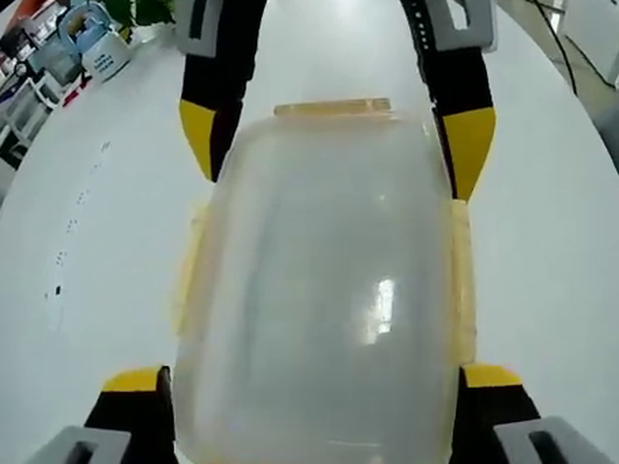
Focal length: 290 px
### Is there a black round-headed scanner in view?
No

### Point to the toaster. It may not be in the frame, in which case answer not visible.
not visible

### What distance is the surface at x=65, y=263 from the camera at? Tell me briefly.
The range from the camera to the surface at x=65, y=263 is 0.244 m.

